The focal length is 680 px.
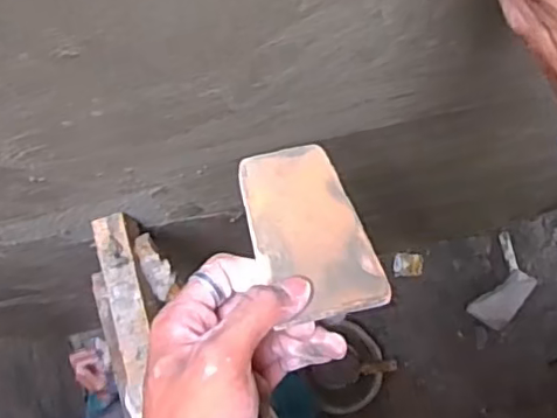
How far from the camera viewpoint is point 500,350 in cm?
193.7

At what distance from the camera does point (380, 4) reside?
1.391 ft

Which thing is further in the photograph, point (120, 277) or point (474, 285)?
point (474, 285)

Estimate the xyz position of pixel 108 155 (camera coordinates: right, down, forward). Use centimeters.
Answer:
(-14.5, -4.5, 58.3)

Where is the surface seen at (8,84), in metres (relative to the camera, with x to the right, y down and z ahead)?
(-0.161, -0.074, 0.410)

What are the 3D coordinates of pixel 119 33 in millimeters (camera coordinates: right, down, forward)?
(-89, -99, 383)

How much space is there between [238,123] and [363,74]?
0.113m

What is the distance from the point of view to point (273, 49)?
450mm

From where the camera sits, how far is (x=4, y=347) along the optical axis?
1.496 m

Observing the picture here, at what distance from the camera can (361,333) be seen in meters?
1.929

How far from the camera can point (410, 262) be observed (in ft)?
6.514

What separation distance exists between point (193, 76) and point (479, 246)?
1638mm

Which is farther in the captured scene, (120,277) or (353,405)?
(353,405)

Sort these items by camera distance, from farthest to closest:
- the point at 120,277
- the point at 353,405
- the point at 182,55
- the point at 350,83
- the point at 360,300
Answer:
the point at 353,405 → the point at 120,277 → the point at 350,83 → the point at 182,55 → the point at 360,300

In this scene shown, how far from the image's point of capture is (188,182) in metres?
0.716

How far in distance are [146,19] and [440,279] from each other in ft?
5.649

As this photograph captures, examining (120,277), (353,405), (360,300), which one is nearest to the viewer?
(360,300)

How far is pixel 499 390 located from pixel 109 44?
179.5 centimetres

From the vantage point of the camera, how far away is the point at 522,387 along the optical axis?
1912 mm

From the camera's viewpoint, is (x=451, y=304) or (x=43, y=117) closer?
(x=43, y=117)

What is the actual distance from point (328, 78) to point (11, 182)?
28.0 centimetres

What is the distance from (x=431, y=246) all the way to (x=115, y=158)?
1521mm

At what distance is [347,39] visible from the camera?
1.512ft
